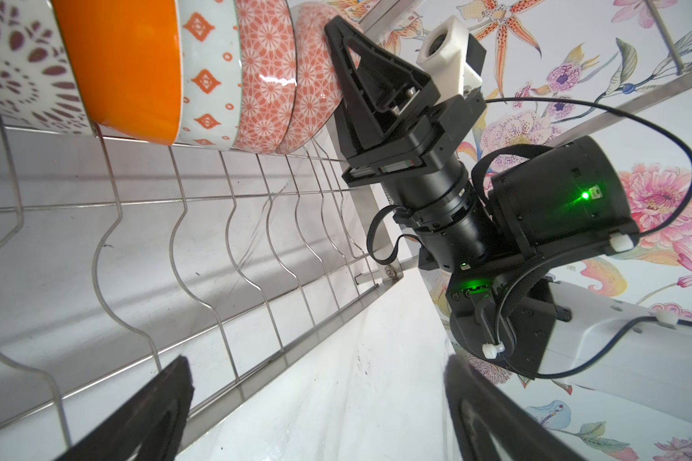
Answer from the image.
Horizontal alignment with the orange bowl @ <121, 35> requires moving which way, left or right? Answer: left
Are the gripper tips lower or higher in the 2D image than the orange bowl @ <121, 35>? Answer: lower
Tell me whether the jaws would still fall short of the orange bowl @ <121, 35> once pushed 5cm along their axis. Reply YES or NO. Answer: YES
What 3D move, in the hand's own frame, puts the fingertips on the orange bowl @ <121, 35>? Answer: 8.1cm left, then 10.5cm up, then 6.8cm forward
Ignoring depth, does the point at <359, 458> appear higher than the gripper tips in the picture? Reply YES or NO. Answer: NO
